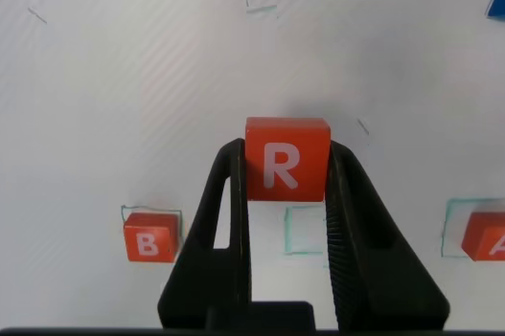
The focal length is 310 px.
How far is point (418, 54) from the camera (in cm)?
16.6
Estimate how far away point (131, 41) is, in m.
0.162
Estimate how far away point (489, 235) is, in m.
0.195
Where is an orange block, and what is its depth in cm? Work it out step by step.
Location: (496, 235)
Endpoints: (496, 212), (496, 259)
Span in pixels = 259 - 212 = 47 px
Real span: about 3.1 cm
Depth = focal length * real span / span in pixels = 310 * 3.1 / 47 = 20.4 cm
